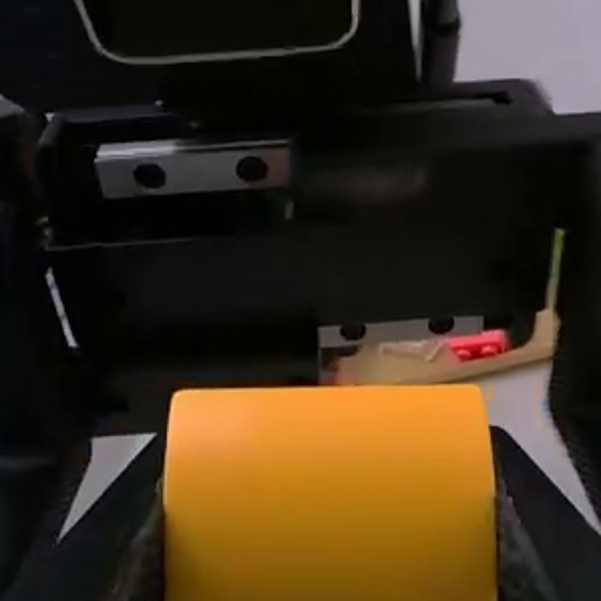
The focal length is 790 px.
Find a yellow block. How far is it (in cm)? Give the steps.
Location: (330, 511)
Edge pixels: (165, 521), (493, 521)
Apparent span = 493 - 165 = 328 px
Real span ≈ 3.1 cm
Depth = focal length × real span / apparent span = 790 × 3.1 / 328 = 7.5 cm
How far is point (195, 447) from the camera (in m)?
0.08
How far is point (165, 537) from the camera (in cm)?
7.5
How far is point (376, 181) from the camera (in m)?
0.14
